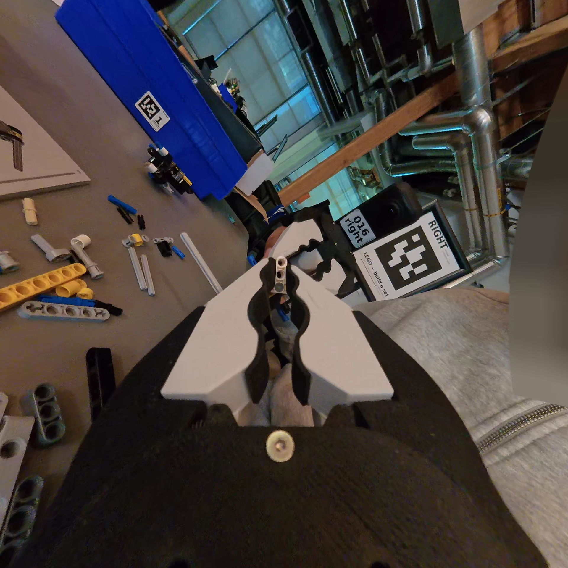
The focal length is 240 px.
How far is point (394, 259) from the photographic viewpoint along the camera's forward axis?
0.760 m

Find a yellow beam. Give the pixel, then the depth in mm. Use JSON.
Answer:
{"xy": [40, 284], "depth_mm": 119}

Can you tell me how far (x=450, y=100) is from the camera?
8.908ft

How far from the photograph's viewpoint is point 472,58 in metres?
1.979

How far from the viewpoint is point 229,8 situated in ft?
16.325

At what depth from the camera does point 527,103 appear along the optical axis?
7.955ft

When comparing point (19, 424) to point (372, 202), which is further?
point (372, 202)

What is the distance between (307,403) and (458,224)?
3659mm

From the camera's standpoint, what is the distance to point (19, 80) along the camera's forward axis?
190 millimetres

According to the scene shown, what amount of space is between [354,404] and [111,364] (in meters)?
0.128

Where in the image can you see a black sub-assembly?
(167, 172)

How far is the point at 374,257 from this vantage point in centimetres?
77.0

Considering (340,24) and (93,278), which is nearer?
(93,278)

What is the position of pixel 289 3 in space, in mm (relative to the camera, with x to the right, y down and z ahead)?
(104, -5321, 4524)

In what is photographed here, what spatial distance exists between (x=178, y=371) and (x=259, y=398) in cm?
2.7

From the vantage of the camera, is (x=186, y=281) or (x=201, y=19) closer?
(x=186, y=281)

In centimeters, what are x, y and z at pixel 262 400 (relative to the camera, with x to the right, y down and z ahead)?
(-2.1, 11.8, 24.1)

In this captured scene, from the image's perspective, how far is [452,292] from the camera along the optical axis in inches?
12.88

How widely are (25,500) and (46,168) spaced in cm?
18.7

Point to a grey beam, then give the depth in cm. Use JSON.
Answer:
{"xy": [64, 311], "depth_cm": 12.4}
